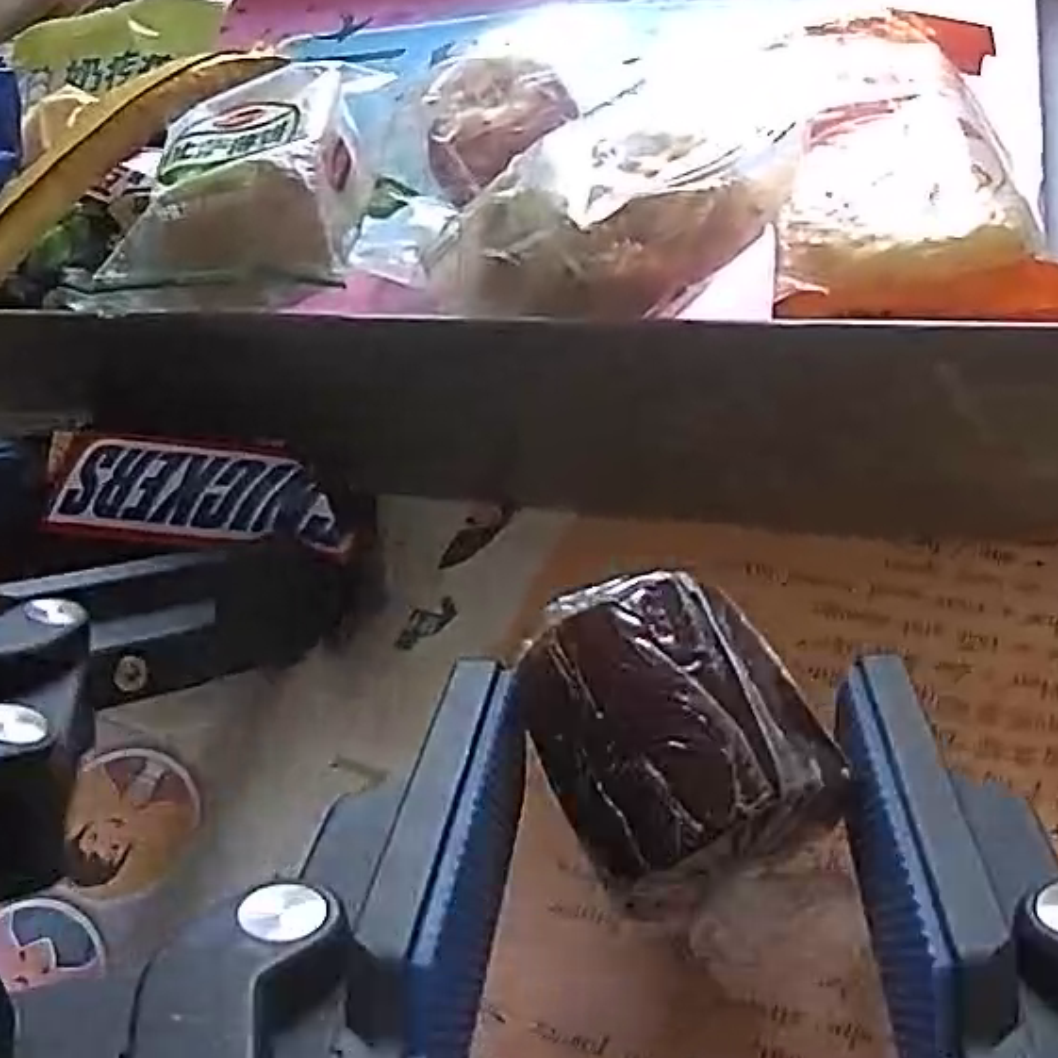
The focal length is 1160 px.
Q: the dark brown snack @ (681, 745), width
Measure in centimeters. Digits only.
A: 2.5
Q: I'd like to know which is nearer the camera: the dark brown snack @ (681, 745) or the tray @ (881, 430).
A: dark brown snack
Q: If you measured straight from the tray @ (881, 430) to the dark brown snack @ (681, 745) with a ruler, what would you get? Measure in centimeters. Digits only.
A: 6.4
